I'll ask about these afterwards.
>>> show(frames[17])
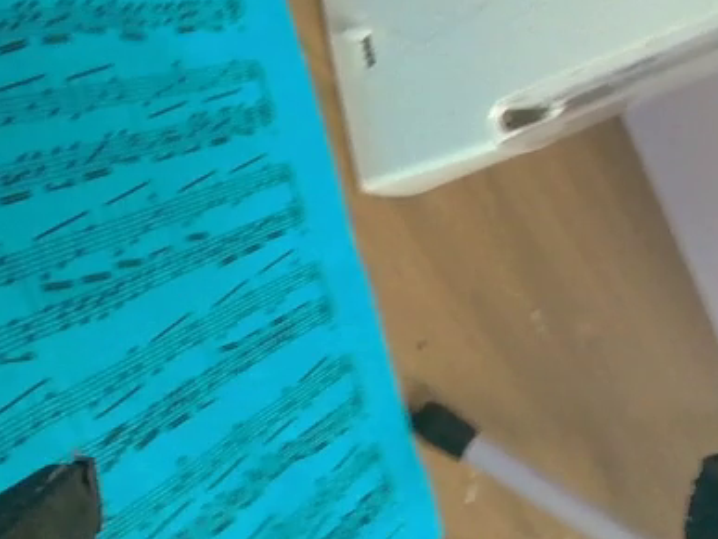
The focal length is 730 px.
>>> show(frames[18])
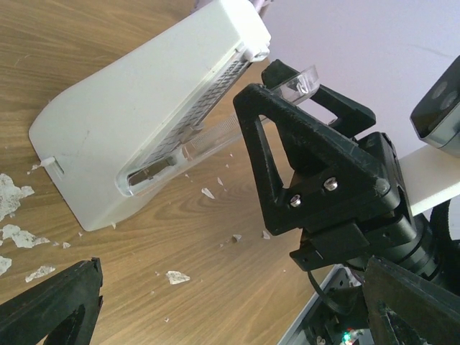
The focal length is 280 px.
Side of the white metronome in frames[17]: right.
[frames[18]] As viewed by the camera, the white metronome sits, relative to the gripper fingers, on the left.
